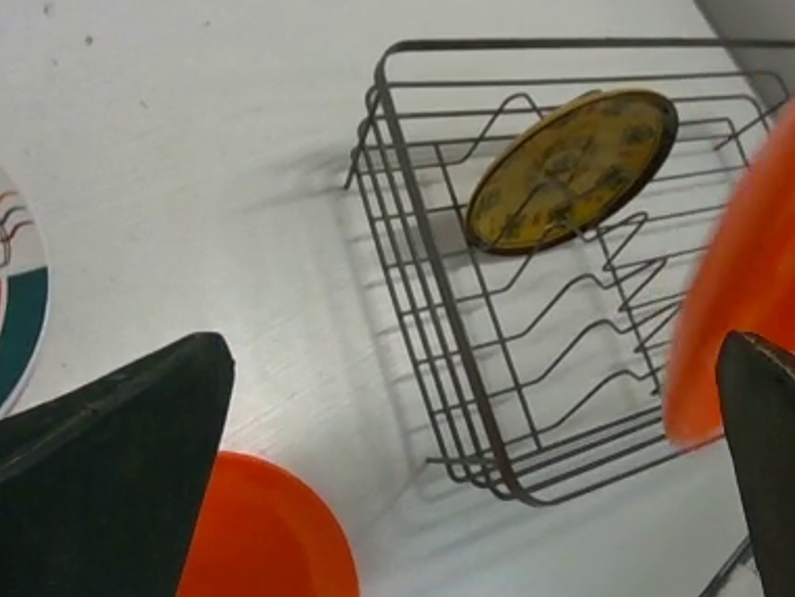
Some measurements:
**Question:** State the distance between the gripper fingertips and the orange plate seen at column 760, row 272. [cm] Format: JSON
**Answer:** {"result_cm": 10.1}

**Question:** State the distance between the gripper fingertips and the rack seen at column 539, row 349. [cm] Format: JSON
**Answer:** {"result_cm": 38.8}

